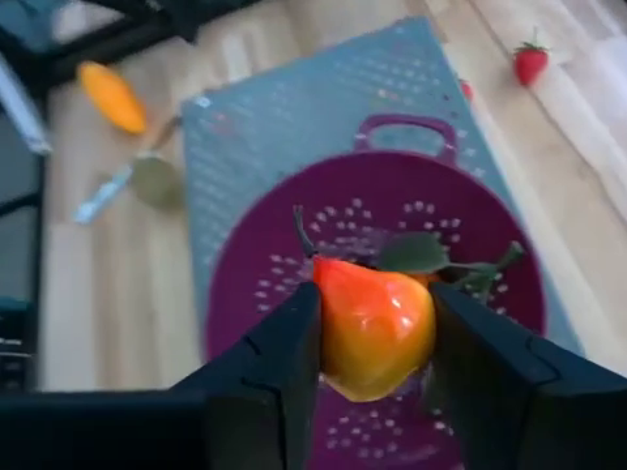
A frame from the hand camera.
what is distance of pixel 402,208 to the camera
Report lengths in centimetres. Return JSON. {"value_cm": 22.6}
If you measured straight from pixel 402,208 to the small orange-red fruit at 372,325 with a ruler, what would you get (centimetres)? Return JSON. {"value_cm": 14.3}
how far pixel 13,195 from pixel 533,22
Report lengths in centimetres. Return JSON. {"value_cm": 67.7}
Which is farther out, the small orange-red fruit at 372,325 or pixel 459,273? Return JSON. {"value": "pixel 459,273"}
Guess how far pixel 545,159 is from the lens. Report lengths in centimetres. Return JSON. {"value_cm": 39.3}
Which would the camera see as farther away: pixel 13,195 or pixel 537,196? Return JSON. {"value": "pixel 13,195"}
